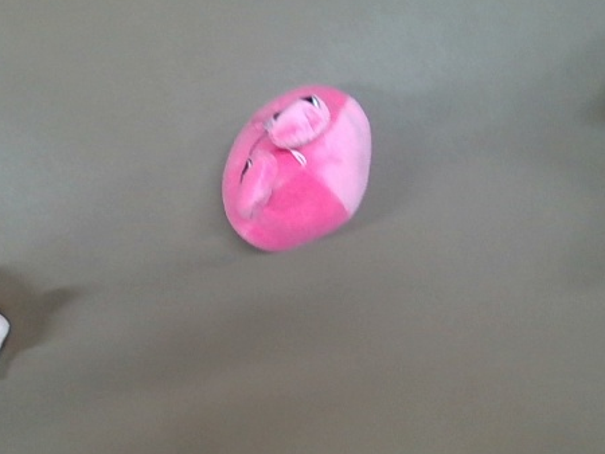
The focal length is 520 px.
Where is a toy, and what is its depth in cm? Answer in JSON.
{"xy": [295, 179], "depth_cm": 50.1}
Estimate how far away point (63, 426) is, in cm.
77.8
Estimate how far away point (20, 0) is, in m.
0.619
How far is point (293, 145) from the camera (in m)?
0.470
